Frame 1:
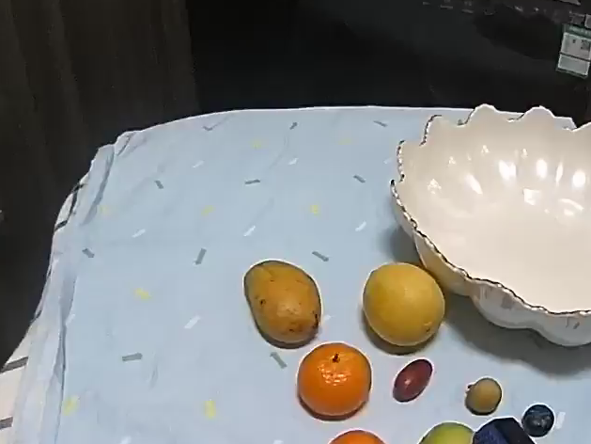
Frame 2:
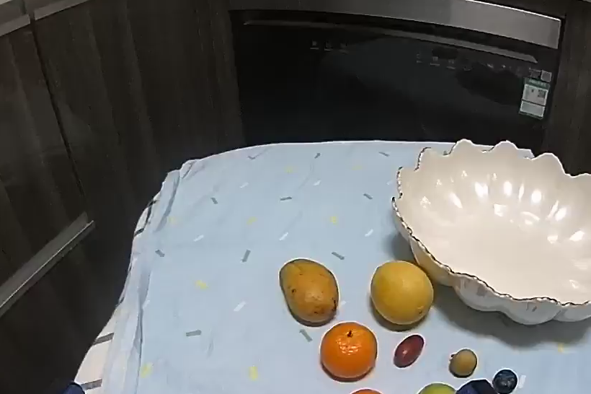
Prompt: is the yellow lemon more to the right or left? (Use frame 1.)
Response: right

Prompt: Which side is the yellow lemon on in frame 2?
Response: right

